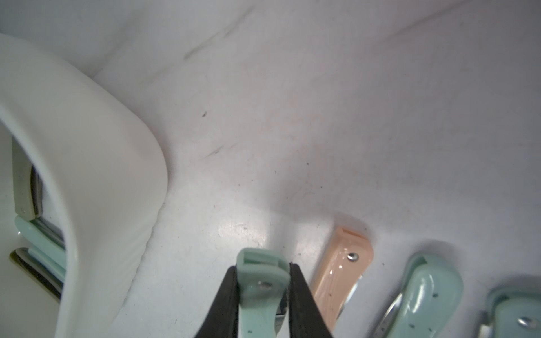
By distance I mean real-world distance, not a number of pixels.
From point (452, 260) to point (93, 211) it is 167 mm.
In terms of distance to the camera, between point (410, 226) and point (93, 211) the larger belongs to point (410, 226).
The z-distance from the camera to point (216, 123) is 111 mm.
